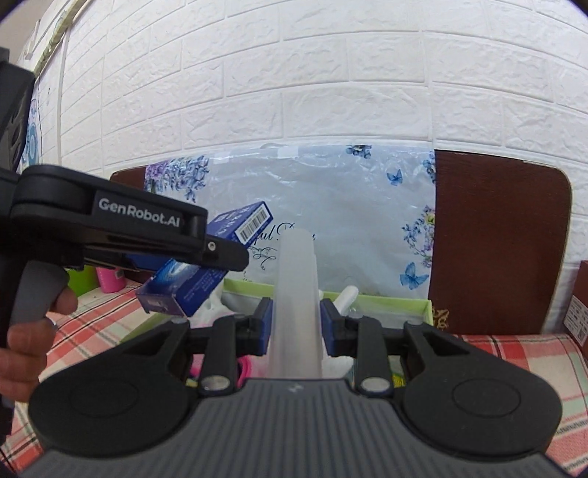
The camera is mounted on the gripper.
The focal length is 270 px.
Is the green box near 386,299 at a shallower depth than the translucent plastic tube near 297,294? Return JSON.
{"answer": false}
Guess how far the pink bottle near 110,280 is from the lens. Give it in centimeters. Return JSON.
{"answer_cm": 49.6}
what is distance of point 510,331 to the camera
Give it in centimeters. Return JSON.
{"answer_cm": 28.7}
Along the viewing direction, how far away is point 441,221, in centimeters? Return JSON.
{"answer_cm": 29.5}
